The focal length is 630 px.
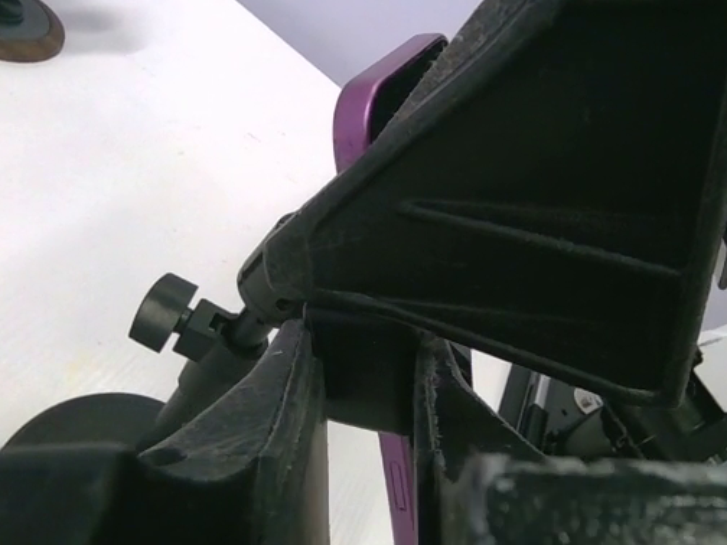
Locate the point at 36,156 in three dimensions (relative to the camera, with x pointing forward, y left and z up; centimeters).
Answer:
(41.3, 21.0, 7.5)

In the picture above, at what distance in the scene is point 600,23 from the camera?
0.260 ft

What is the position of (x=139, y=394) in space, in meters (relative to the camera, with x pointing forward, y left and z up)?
(0.347, 0.122, -0.066)

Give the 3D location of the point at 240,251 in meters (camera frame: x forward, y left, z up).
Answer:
(0.458, 0.088, 0.015)

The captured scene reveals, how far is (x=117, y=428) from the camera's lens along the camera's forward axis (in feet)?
1.033

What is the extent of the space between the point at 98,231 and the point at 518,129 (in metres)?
0.363

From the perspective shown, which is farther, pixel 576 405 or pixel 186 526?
pixel 576 405

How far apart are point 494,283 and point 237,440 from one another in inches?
1.94

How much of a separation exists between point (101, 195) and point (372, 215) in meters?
0.357

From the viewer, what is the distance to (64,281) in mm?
367

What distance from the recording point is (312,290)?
12.7 cm

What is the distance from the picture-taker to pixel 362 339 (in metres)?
0.127

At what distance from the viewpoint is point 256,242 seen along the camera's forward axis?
47.3cm

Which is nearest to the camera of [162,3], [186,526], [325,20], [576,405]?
[186,526]

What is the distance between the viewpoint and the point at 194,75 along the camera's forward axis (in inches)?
22.17

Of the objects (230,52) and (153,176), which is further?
(230,52)

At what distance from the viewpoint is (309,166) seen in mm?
572

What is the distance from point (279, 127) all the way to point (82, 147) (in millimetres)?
192

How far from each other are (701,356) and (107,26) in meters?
0.528

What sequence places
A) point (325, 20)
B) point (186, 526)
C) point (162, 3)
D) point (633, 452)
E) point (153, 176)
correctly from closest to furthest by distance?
point (186, 526), point (633, 452), point (153, 176), point (162, 3), point (325, 20)

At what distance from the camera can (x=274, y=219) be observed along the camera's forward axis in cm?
49.9

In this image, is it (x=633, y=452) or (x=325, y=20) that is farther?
(x=325, y=20)

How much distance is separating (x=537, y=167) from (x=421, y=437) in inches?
1.71
